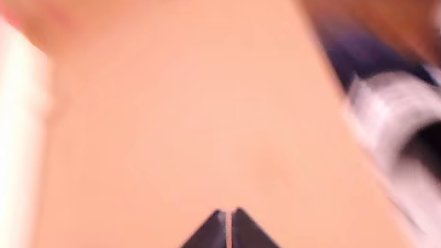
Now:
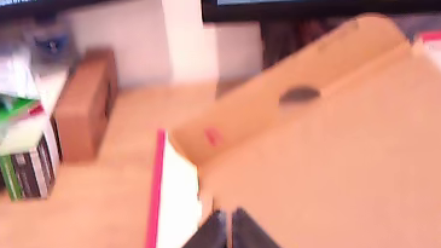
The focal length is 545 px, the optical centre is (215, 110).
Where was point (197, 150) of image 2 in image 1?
[45, 34]
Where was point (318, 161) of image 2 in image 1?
[157, 54]
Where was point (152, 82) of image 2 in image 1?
out of view
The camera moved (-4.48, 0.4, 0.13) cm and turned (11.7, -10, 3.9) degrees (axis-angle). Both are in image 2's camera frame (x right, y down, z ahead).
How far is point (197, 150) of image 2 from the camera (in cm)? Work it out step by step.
In image 1: (45, 34)
Lens distortion: small
Corrected for the turn = (45, 34) rotated by (-11.7, 10, -3.9) degrees = (145, 155)
Shift in x = 145 − 197 = -52 px
Pixels from centre = 145 − 215 = -70 px
Depth = (focal length × move right − pixels from centre × move ahead) / shift = (545 × (-4.48) − (-70) × 0.13) / (-52) = (-2441.6 − (-9.1)) / (-52) = -2432.5 / (-52) = 46.8 cm
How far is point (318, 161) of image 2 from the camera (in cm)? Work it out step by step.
In image 1: (157, 54)
Lens distortion: small
Corrected for the turn = (157, 54) rotated by (-11.7, 10, -3.9) degrees = (253, 167)
Shift in x = 253 − 318 = -65 px
Pixels from centre = 253 − 215 = 38 px
Depth = (focal length × move right − pixels from centre × move ahead) / shift = (545 × (-4.48) − 38 × 0.13) / (-65) = (-2441.6 − 4.94) / (-65) = -2446.54 / (-65) = 37.6 cm
